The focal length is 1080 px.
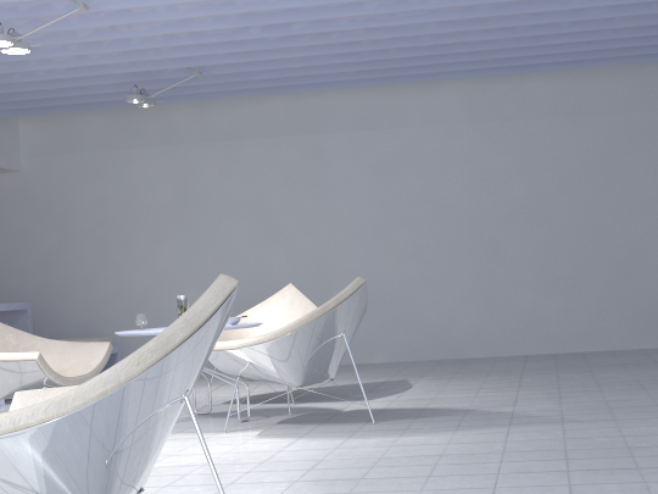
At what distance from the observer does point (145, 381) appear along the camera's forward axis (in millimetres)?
2412

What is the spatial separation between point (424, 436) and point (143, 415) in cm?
266

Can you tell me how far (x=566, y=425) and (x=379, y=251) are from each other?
5020 mm

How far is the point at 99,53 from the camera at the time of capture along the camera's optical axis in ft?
25.5

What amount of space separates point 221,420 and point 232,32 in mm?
2830

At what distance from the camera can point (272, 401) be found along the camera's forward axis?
275 inches

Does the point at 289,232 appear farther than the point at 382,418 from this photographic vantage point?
Yes

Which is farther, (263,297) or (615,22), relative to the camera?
(263,297)

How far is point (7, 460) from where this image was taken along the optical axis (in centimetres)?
232

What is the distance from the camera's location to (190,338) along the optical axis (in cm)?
250

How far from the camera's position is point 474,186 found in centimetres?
973

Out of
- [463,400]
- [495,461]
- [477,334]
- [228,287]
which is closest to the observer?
[228,287]

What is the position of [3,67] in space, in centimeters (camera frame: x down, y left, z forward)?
(-133, 241, 826)

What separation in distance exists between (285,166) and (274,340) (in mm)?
4891

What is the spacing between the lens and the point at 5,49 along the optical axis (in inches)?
263

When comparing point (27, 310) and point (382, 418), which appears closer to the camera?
point (382, 418)

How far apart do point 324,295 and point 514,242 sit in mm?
1811

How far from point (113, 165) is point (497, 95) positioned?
3.67m

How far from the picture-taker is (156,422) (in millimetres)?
2553

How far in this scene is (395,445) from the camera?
471 centimetres

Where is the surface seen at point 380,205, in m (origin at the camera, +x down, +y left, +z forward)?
(-0.38, -0.48, 9.90)

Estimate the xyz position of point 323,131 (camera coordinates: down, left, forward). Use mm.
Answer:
(-1065, 45, 10021)

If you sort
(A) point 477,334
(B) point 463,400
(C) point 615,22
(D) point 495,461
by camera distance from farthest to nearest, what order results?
(A) point 477,334 > (C) point 615,22 > (B) point 463,400 > (D) point 495,461
